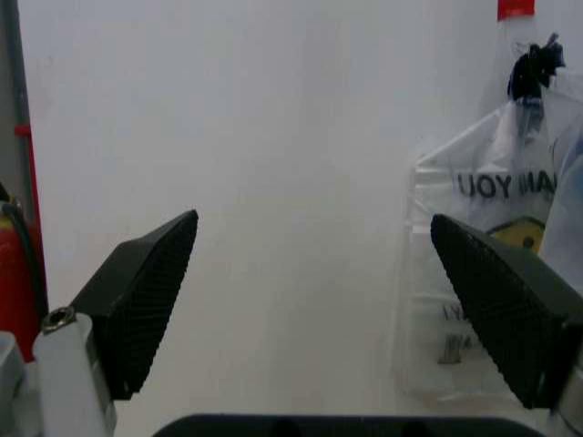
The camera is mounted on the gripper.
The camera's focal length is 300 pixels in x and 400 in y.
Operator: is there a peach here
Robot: no
